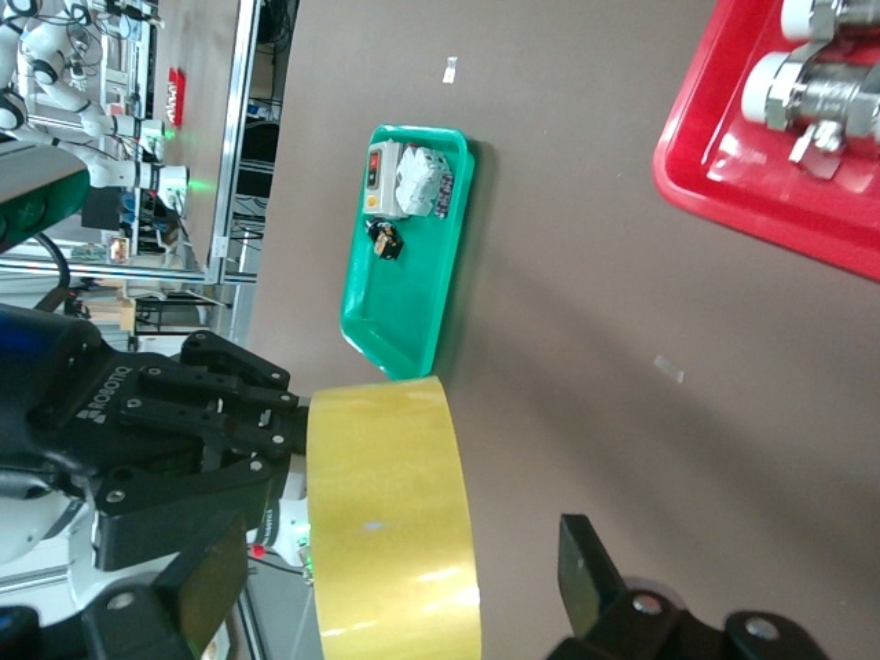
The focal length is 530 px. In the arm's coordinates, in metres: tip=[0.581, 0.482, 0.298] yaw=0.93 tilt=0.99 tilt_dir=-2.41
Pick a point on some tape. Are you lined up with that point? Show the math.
Tape: at (392, 516)
Going straight down, the gripper lands at: (408, 525)
Gap right in the picture: about 0.007 m (measured parallel to the ground, though from here the point appears left of the landing spot)
Gap up in the picture: about 0.007 m
Picture right, in the arm's axes = (cos(yaw), sin(yaw)) = (cos(0.93), sin(0.93)) = (0.598, 0.802)
Picture up, in the arm's axes = (-sin(yaw), cos(yaw)) = (-0.802, 0.598)
Move = gap right * picture right + gap up * picture up = 0.007 * (0.598, 0.802) + 0.007 * (-0.802, 0.598) = (-0.001, 0.010) m
Target = tip + move = (0.581, 0.482) + (-0.001, 0.010) = (0.580, 0.492) m
Length of the move = sqrt((-0.001)^2 + 0.010^2) = 0.010 m
Lined up (within 0.02 m)? 0.010 < 0.02, so yes
